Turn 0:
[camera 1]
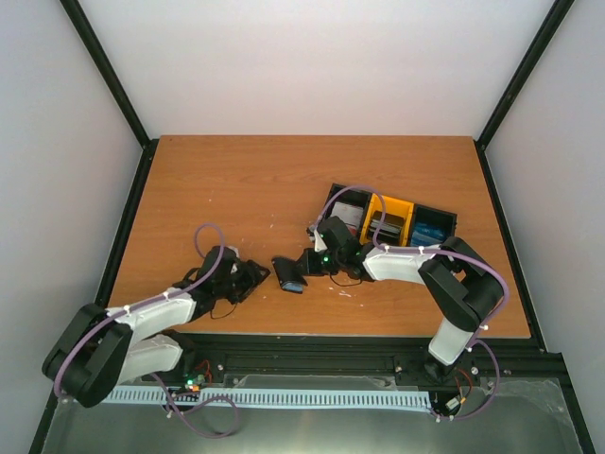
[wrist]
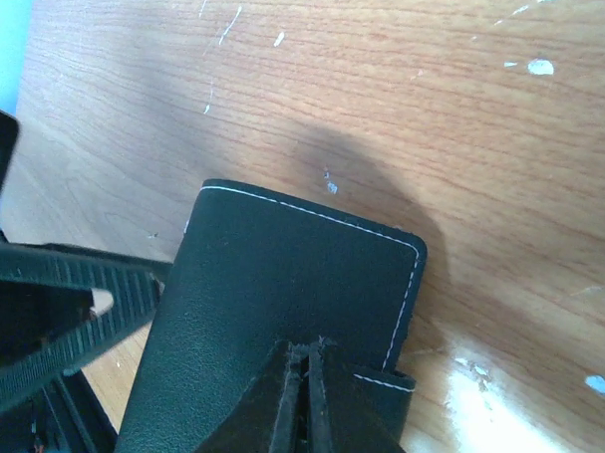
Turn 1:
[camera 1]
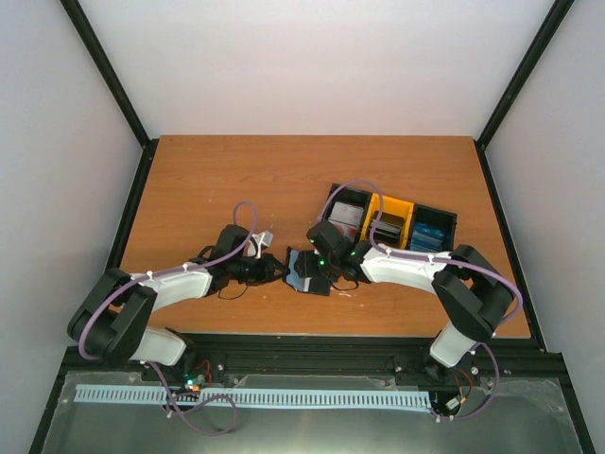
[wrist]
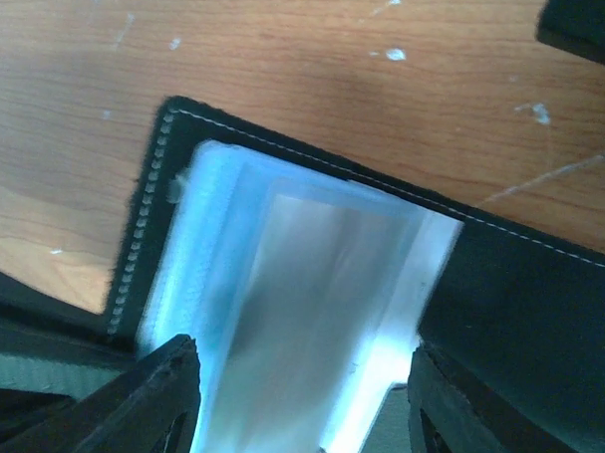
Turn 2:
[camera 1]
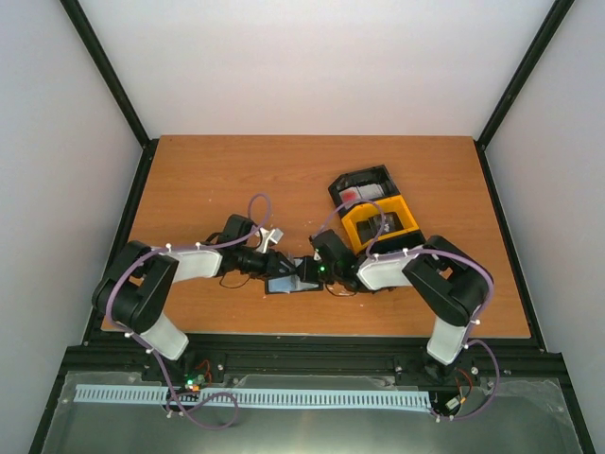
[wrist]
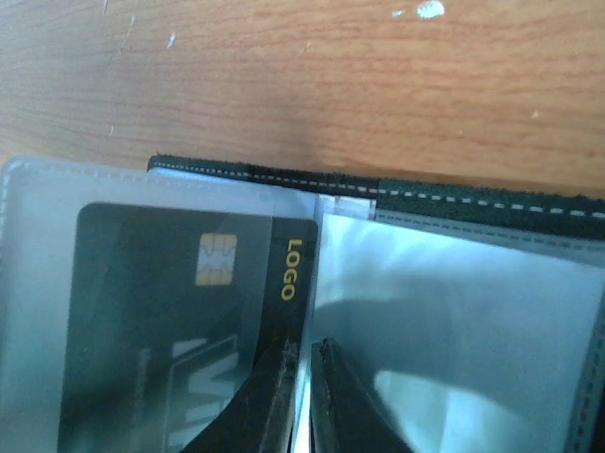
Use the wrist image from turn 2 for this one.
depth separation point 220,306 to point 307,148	1 inch
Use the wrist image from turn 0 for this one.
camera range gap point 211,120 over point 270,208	4 inches
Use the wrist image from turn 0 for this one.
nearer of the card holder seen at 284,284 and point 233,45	the card holder seen at 284,284
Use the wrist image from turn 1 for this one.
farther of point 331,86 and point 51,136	point 51,136
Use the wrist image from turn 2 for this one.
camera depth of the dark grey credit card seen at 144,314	3 inches
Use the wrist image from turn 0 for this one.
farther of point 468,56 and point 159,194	point 159,194
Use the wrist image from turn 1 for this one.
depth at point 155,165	4 inches
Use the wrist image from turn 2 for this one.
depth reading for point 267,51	5 inches
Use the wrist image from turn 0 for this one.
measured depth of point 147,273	5 inches
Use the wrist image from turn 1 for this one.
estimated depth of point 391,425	5 inches
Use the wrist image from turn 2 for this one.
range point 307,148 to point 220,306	2 inches
